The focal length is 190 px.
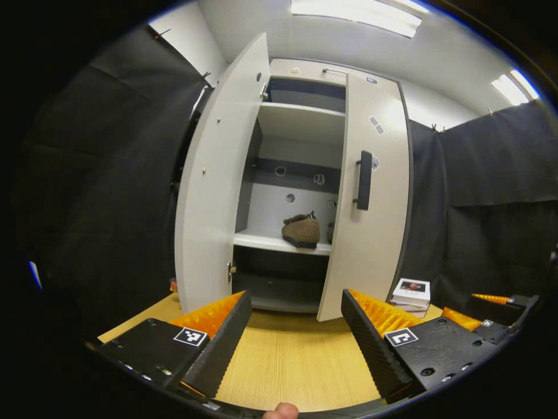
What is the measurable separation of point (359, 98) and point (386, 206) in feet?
1.163

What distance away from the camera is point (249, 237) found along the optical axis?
549 mm

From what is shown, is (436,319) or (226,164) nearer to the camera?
(436,319)

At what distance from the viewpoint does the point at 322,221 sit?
741 mm

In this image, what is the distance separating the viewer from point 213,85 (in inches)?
38.78

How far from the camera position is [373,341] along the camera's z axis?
0.211ft

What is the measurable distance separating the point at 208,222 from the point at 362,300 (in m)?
0.282

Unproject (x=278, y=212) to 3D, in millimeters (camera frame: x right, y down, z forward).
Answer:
(-4, 12, 747)

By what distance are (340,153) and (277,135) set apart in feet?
0.900

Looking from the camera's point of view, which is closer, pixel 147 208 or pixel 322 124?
pixel 322 124

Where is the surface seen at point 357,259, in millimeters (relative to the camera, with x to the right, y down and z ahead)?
(174, 128, 377)

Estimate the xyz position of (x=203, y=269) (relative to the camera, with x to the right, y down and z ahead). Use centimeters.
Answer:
(-13.8, 11.8, 29.7)

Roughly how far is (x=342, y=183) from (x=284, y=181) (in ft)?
1.243

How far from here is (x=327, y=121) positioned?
51.2 centimetres

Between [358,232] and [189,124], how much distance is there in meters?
1.104

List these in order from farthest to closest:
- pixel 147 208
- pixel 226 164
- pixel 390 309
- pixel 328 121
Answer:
pixel 147 208, pixel 328 121, pixel 226 164, pixel 390 309

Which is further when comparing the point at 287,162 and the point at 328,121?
the point at 287,162

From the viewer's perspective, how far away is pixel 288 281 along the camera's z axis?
2.291 ft

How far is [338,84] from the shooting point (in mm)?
459

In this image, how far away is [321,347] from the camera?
15.32 inches

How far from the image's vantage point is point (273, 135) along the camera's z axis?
70.2 cm

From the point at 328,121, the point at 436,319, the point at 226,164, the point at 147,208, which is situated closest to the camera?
the point at 436,319

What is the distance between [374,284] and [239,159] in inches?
19.15
